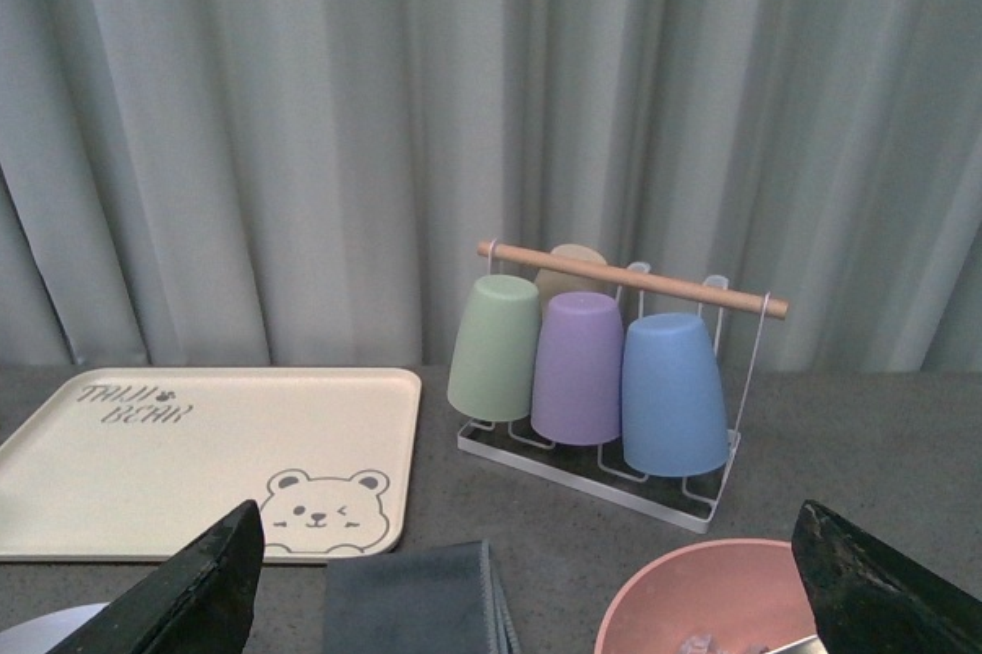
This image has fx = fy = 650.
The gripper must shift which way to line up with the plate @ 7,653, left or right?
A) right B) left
B
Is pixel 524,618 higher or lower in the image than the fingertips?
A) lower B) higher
A
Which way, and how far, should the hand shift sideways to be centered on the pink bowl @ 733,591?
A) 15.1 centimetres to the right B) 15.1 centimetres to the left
A
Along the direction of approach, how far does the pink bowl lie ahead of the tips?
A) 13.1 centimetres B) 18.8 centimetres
B
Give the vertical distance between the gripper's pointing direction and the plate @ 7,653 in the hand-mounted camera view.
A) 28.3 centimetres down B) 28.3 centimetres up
A
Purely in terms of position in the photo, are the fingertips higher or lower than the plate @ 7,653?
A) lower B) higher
B
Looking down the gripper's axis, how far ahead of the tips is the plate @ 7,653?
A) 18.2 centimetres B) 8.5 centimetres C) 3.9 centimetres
A
